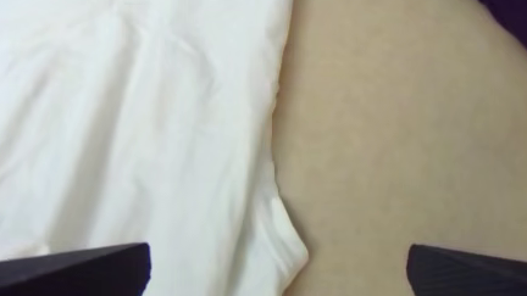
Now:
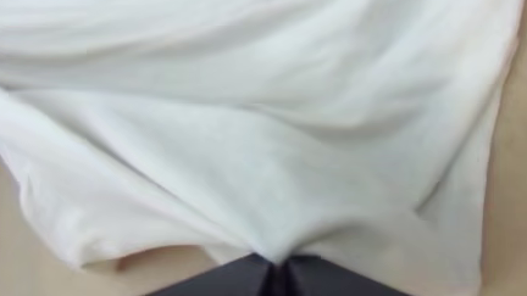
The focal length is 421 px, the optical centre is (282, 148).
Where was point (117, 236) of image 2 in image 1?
hidden
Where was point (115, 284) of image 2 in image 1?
out of view
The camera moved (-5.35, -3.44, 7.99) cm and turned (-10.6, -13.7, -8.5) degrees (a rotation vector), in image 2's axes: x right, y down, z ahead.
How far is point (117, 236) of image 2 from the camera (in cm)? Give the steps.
Same point in image 1: hidden, so can't triangulate
Estimated depth ≈ 21.8 cm
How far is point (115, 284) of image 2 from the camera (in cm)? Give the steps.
Same point in image 1: out of view, so can't triangulate
Estimated depth ≈ 23.4 cm
